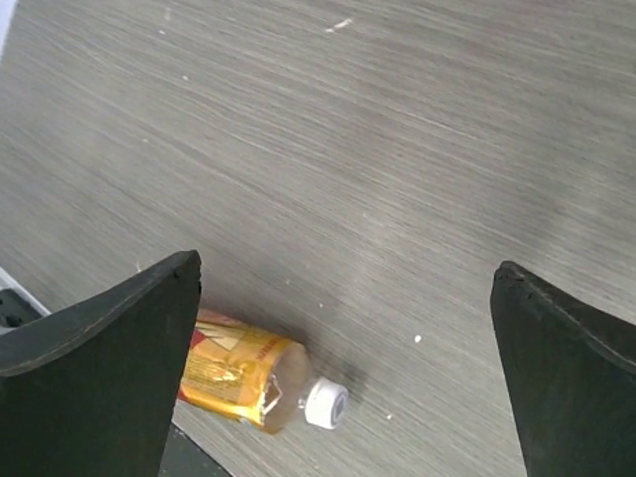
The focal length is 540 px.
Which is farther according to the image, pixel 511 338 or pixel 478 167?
pixel 478 167

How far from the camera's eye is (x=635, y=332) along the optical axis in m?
0.090

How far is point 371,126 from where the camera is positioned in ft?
1.280

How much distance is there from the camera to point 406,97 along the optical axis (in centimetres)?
37.6

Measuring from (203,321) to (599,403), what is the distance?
36.2 cm

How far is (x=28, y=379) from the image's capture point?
3.01 inches

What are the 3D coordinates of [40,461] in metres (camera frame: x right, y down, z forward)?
(-0.039, 0.031, 0.080)

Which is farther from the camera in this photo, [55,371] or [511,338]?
[511,338]

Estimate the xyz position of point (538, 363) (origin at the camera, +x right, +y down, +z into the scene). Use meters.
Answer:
(0.045, 0.026, 0.110)

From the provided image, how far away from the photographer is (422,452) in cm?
37.9

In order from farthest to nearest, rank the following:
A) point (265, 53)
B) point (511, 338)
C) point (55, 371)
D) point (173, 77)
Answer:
point (173, 77)
point (265, 53)
point (511, 338)
point (55, 371)

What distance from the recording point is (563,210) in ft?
1.064

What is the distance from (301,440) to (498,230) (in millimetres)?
224

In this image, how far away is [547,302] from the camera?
106mm

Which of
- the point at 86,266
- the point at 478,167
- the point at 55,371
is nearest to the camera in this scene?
the point at 55,371

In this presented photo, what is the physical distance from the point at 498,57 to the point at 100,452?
1.078ft

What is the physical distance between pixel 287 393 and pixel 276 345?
34 mm

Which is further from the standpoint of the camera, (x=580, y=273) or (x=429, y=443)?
(x=429, y=443)

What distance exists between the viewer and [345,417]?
0.410 m

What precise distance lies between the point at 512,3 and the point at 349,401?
0.301 metres

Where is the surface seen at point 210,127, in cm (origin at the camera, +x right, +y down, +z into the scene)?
(-9.3, -9.7, 47.0)

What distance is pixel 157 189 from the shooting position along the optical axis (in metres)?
0.504

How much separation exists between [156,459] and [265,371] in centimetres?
25.5
